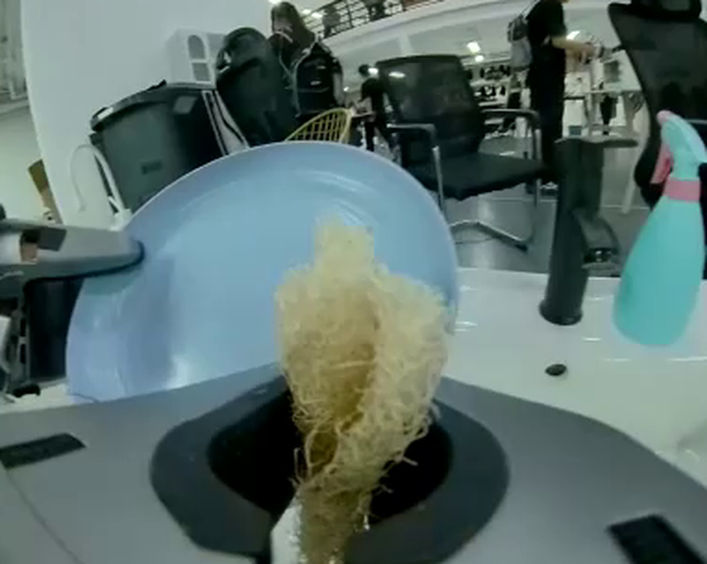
Q1. What is the distance between the camera and the plate at (215, 291)?
A1. The plate at (215, 291) sits about 7.6 inches away.

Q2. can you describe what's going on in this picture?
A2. a gripper camera looks out over a white surface, with a blue plate and a tan, fibrous scrubber up close. a black faucet and a teal spray bottle with a pink collar are on the right. behind them is a big indoor room with black office chairs, a dark bin and a few people.

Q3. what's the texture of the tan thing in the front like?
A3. rough, stringy and fibrous

Q4. Say the depth of the black faucet at (567, 235).
A4. It's 8.4 inches away.

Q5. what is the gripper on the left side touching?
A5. it's at the edge of the blue plate and seems to be gripping it.

